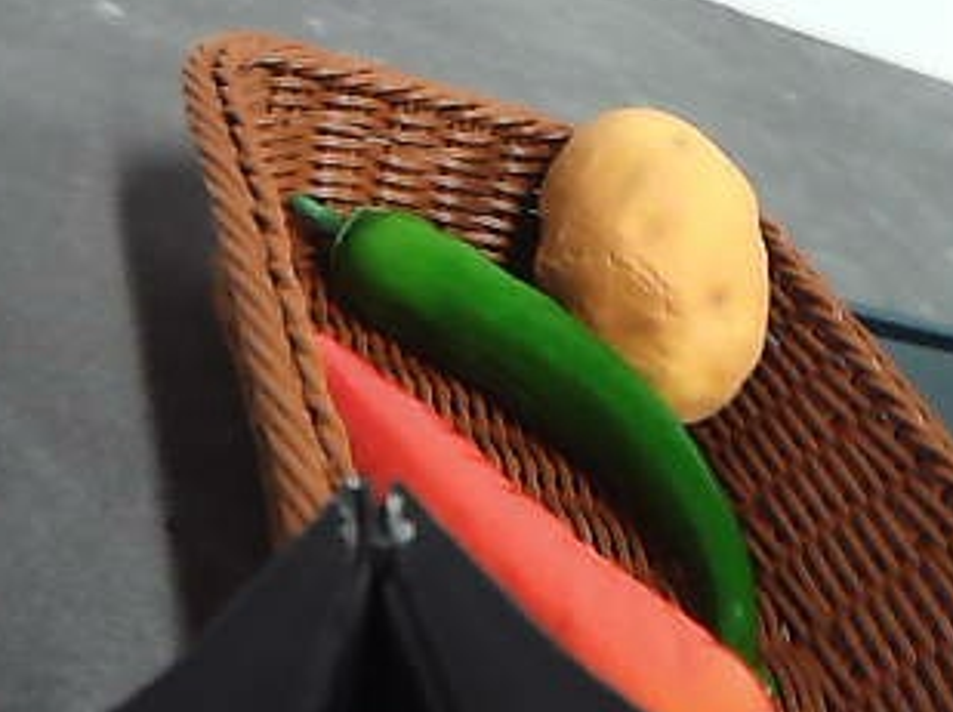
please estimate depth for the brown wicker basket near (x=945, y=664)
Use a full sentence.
The camera depth at the brown wicker basket near (x=945, y=664) is 32.0 cm.
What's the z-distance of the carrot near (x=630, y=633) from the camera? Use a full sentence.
Measured from the camera, the carrot near (x=630, y=633) is 26.2 cm away.
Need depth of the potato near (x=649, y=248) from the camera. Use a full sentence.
The estimated depth of the potato near (x=649, y=248) from the camera is 36.4 cm.
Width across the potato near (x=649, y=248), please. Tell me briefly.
Width-wise, the potato near (x=649, y=248) comes in at 7.5 cm.
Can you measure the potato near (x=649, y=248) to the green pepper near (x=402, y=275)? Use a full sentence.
Taking depth into account, the potato near (x=649, y=248) and the green pepper near (x=402, y=275) are 6.5 cm apart.
